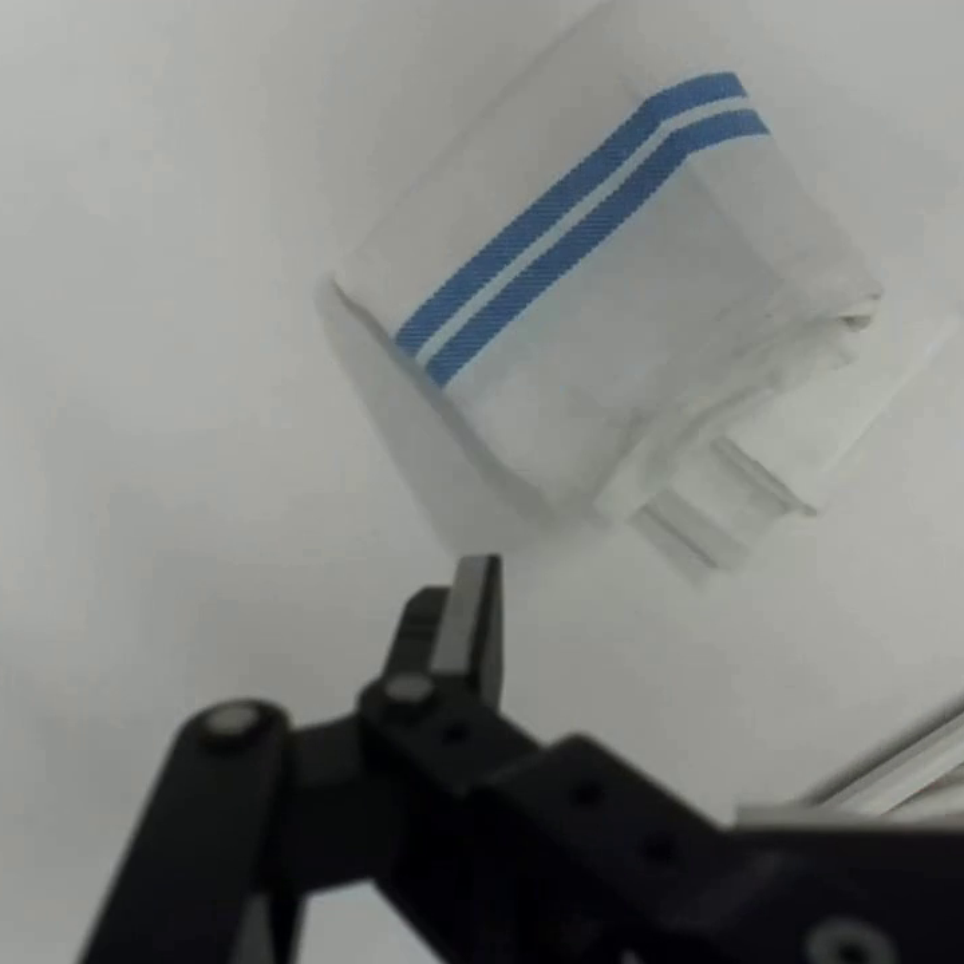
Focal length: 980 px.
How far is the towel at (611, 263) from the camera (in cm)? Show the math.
Real size ≈ 13.8 cm
Edge pixels: (484, 114), (742, 417)
Size in the image = √((742 − 484)² + (417 − 114)²) = 398 px
Depth = focal length × real size ÷ size in the image = 980 × 13.8 ÷ 398 = 34.0 cm
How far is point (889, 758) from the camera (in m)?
0.477
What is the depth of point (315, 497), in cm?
37.2
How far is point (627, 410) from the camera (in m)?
0.334
